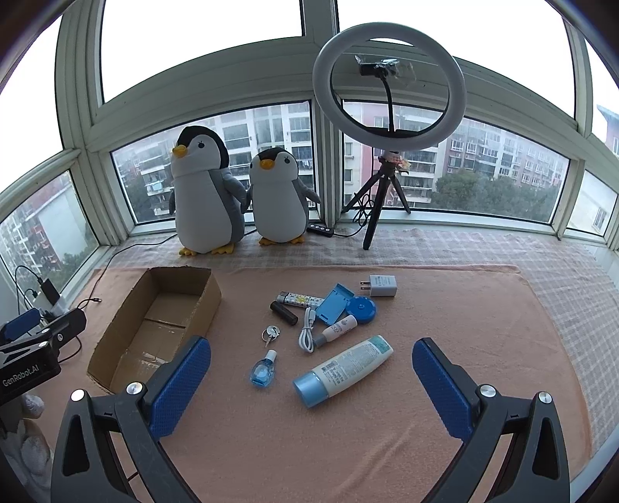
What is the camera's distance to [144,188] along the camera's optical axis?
23.39 inches

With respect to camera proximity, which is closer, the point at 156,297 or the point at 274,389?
the point at 274,389

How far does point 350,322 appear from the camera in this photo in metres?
0.350

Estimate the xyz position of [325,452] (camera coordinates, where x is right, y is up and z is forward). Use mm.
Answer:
(18, -218, 222)

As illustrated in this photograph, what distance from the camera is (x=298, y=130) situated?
49.4cm

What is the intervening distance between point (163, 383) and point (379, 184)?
0.498 meters

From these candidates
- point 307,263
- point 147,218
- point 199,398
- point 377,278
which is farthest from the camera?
point 147,218

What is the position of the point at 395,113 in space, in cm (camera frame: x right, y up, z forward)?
(19.7, 36.1, 44.6)

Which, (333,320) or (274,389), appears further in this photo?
(333,320)

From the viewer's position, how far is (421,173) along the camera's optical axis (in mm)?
543

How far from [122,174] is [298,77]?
626mm

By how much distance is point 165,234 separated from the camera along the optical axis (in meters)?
0.641

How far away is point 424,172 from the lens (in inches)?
21.32

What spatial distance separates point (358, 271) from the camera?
18.23 inches

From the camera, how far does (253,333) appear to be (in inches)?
14.37

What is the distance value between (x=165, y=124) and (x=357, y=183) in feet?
1.736

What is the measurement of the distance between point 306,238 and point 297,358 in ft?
1.014
